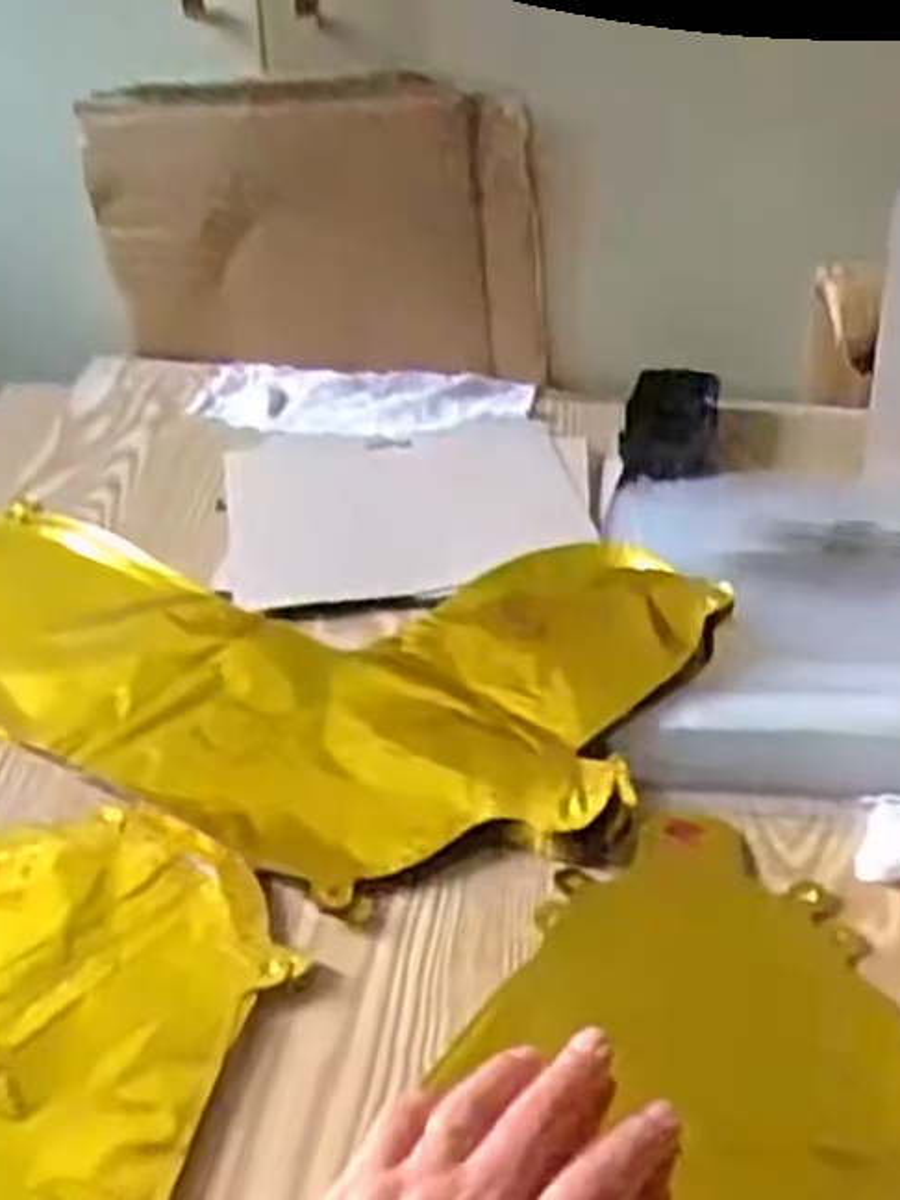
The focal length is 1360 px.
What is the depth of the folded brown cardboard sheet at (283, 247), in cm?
88.5
